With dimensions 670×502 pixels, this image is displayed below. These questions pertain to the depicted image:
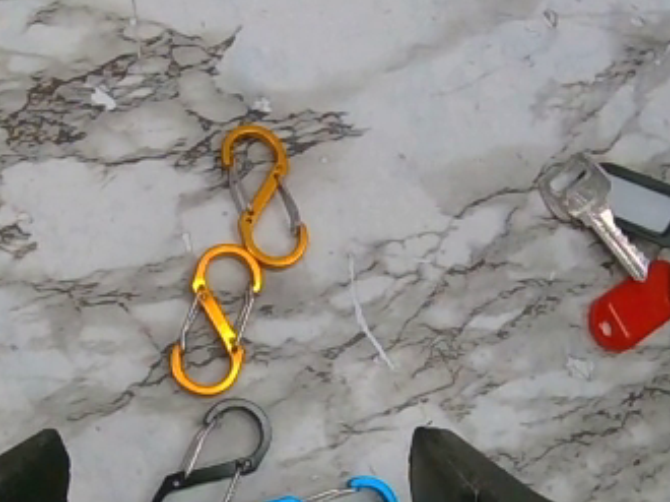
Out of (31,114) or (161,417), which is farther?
(31,114)

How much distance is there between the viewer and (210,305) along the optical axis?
253 mm

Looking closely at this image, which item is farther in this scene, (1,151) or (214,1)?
(214,1)

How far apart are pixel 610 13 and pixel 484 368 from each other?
16.9 centimetres

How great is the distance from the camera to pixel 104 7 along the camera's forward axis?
0.285 metres

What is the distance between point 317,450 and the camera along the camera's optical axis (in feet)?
0.829

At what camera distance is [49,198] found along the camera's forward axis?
0.255 m

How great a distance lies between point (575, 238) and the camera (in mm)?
310

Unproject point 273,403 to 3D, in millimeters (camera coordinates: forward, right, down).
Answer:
(254, -20, 49)

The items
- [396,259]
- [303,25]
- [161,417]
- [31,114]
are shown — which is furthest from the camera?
[303,25]

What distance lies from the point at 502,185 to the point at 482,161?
0.012 meters

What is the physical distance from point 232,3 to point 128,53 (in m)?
0.045

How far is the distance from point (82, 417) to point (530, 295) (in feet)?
0.537

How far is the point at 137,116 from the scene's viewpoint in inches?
10.78

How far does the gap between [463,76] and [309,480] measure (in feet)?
0.546

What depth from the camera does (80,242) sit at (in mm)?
253

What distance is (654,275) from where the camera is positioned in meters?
0.310

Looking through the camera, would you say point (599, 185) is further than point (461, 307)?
Yes

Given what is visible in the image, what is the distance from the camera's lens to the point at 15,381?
232 mm

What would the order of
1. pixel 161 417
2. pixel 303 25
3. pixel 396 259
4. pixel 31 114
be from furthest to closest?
pixel 303 25 > pixel 396 259 > pixel 31 114 > pixel 161 417

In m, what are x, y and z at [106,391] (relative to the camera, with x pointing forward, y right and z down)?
(0.239, -0.071, 0.043)

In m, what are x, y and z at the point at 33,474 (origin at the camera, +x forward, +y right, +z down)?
(0.120, -0.048, 0.035)

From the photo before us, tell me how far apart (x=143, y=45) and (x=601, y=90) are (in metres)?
0.183
